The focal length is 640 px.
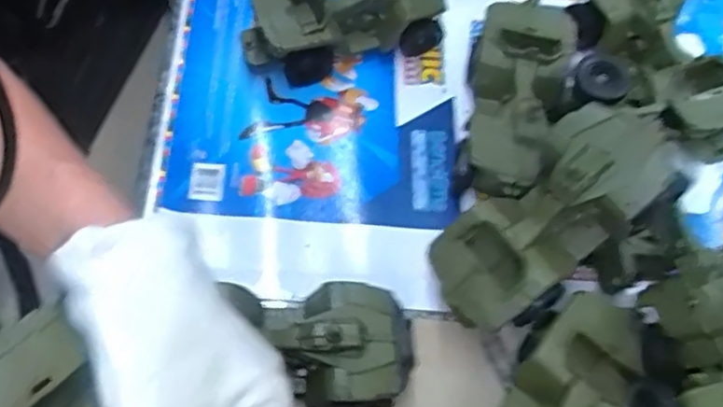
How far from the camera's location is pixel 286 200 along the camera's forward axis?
1.807 feet

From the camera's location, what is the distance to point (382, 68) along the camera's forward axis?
61.1 centimetres

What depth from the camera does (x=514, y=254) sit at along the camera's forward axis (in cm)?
47.1

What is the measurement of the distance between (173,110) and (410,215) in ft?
0.77

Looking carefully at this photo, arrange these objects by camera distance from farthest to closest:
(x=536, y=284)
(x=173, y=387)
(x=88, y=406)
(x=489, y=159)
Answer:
(x=489, y=159) > (x=536, y=284) > (x=88, y=406) > (x=173, y=387)

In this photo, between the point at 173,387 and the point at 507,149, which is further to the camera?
the point at 507,149

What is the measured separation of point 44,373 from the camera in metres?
0.25

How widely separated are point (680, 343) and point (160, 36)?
3.379ft

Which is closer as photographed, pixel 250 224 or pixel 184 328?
pixel 184 328

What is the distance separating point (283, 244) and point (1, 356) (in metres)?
0.30

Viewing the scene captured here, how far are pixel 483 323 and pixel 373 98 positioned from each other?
23.4 centimetres

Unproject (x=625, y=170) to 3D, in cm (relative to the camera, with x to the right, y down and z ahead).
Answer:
(16.9, -2.3, 44.1)

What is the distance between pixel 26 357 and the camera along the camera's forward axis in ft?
0.81

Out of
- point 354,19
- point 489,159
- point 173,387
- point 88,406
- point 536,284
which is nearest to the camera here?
point 173,387

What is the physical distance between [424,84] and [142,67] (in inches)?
30.27

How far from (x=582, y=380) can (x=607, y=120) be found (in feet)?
0.57

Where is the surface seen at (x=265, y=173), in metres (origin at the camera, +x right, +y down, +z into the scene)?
(-0.086, -0.027, 0.559)

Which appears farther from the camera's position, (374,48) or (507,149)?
(374,48)

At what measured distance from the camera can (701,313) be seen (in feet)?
1.37

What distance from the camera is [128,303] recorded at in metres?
0.25

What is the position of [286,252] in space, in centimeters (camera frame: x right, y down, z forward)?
(-6.4, 4.0, 53.1)

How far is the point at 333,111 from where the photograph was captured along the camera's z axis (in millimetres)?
587

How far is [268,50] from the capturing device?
21.38 inches
